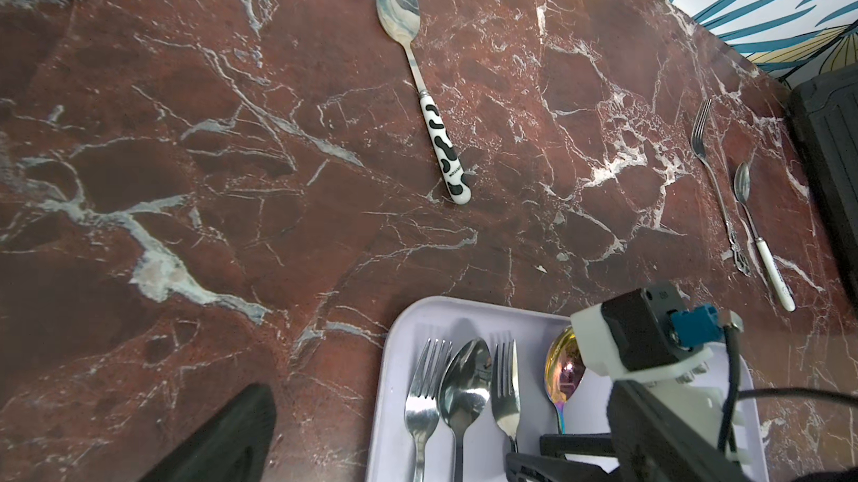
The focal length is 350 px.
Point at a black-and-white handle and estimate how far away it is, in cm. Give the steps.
Pixel: (450, 165)
Opposite edges: (425, 90), (463, 204)
Apparent size = √((463 − 425)² + (204 − 90)²) = 120 px
True size ≈ 8.8 cm
Depth = focal length × true size / apparent size = 350 × 8.8 / 120 = 25.7 cm
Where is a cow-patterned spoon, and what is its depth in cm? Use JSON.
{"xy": [398, 8], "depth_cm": 26.9}
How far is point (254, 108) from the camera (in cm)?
22.2
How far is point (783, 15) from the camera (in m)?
0.56
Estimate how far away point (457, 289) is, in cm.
25.1
